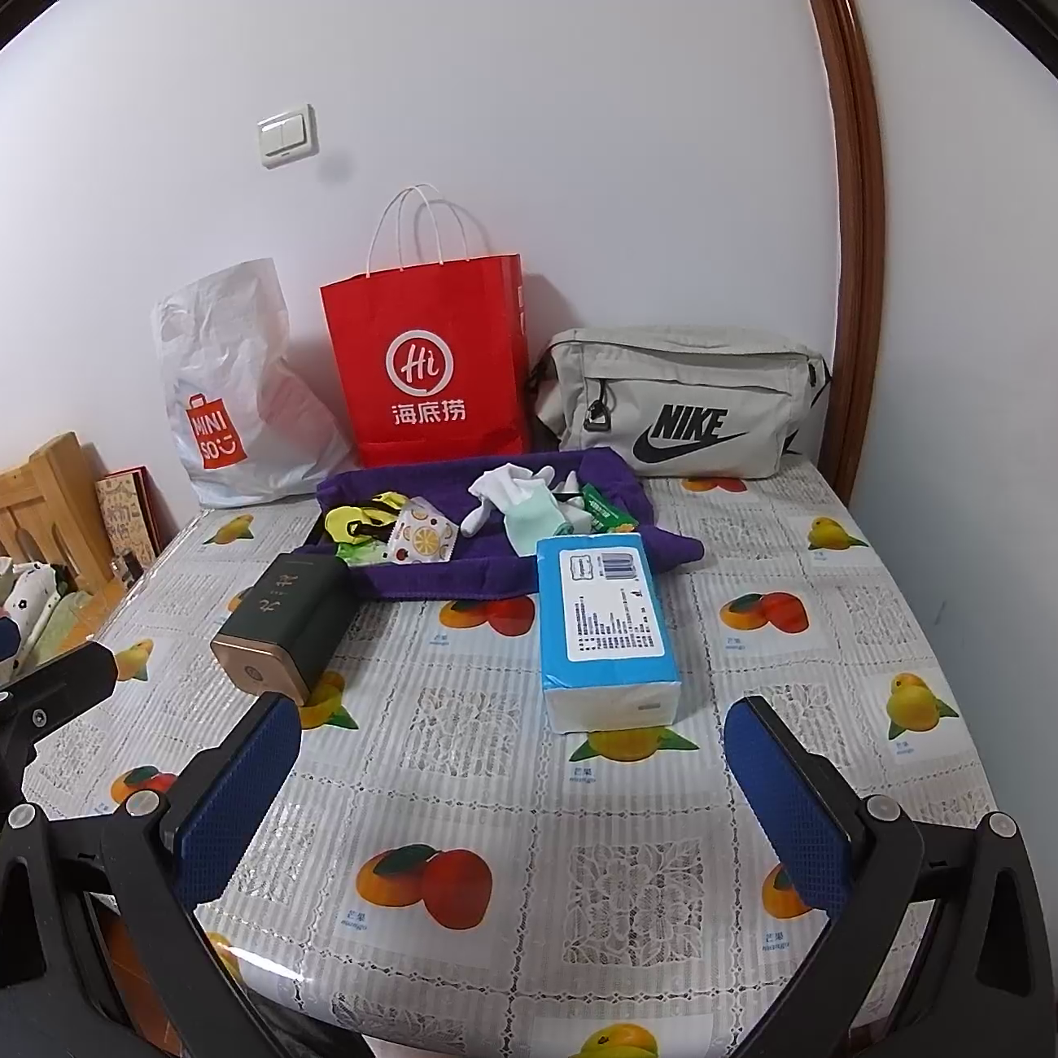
If the fruit-print pouch started tipping sideways toward the blue tissue pack, which side of the fruit-print pouch, right or left as the camera sees it, would need a brace?
1) left
2) right
Answer: 2
If x-coordinates increased from the right edge toward the left edge, would the fruit-print pouch have a higher x-coordinate than the blue tissue pack?
1) no
2) yes
Answer: 2
